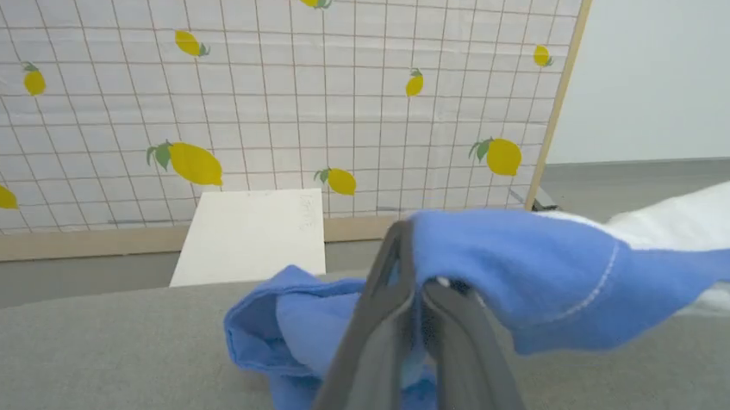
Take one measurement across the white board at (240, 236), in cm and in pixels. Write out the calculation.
True span ≈ 22.2 cm
Edges: (186, 239), (322, 233)
Span in pixels = √((322 - 186)² + (239 - 233)²) = 136 px
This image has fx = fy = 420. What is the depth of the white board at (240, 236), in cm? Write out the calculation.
Distance = focal length × true span / span in pixels = 420 × 22.2 / 136 = 68.6 cm
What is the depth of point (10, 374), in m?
0.254
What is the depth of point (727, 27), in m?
1.020
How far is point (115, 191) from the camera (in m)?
0.756
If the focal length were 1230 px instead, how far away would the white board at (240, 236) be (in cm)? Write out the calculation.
Distance = focal length × true span / span in pixels = 1230 × 22.2 / 136 = 200.8 cm
